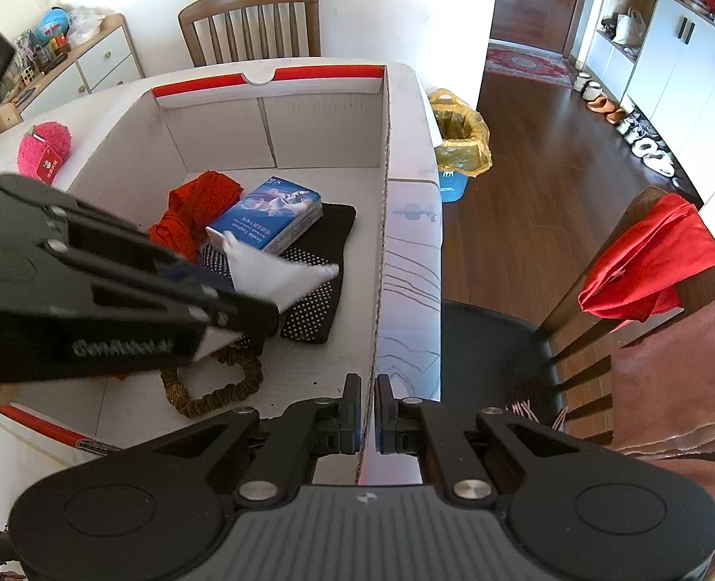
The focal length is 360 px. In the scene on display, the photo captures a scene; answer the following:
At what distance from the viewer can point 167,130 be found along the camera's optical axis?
0.28m

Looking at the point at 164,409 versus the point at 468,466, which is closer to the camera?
the point at 468,466

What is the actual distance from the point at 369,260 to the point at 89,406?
9.34 inches

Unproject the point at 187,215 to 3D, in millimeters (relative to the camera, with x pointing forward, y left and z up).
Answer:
(253, 130, 58)

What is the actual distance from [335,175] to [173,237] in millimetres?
152

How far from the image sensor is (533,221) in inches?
48.30

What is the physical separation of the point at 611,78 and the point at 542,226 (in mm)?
1614

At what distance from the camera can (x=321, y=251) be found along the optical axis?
26.6cm

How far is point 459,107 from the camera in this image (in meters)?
1.14

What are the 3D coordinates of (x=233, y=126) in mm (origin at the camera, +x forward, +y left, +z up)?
(283, 109, 143)

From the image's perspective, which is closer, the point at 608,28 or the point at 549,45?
the point at 608,28

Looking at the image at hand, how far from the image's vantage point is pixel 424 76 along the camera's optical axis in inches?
43.24

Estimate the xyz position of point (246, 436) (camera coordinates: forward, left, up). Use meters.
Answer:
(0.073, 0.025, -0.032)

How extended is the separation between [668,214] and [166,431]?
0.49 metres

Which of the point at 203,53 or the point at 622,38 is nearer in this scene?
the point at 203,53

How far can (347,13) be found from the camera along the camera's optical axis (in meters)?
0.91

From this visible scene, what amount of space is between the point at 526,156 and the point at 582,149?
1.293 feet

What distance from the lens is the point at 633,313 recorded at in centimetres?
34.3

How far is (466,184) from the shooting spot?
4.093ft

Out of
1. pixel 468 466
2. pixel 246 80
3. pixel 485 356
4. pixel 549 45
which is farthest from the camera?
pixel 549 45

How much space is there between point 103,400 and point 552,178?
1.63 meters

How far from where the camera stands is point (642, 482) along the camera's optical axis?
0.04m

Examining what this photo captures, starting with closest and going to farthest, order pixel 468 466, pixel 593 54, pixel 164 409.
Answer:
pixel 468 466, pixel 164 409, pixel 593 54
